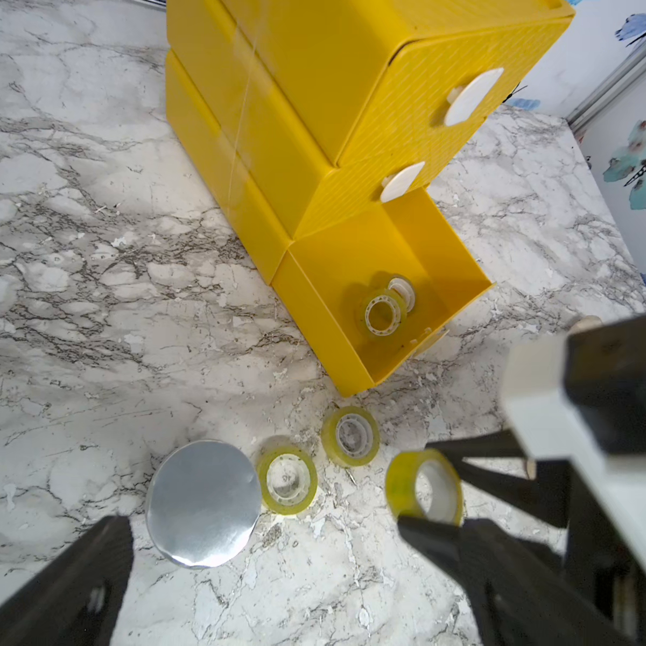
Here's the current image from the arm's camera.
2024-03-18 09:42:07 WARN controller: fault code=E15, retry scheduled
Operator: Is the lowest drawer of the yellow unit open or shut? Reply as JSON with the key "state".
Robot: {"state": "open"}
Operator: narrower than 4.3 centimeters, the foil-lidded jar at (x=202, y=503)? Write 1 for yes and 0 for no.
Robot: 0
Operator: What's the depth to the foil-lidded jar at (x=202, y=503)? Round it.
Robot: about 20 centimeters
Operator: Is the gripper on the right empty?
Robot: No, it is holding a yellow roll of tape.
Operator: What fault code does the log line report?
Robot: Fault code E15
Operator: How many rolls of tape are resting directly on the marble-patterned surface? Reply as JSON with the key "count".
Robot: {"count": 2}
